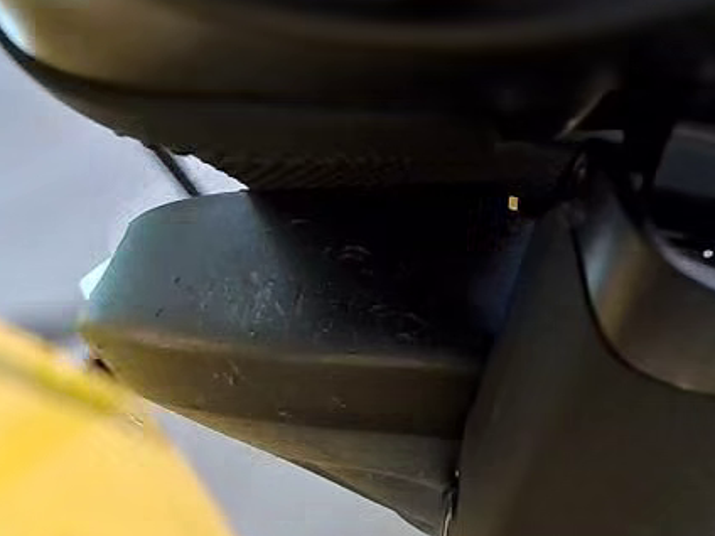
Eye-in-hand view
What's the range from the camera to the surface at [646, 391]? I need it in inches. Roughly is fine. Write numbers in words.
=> two inches
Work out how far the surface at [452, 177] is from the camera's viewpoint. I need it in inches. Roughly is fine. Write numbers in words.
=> three inches
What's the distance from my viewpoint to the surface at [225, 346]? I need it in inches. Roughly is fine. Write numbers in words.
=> three inches
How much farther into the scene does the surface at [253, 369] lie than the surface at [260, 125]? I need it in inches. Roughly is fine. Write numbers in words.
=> one inch
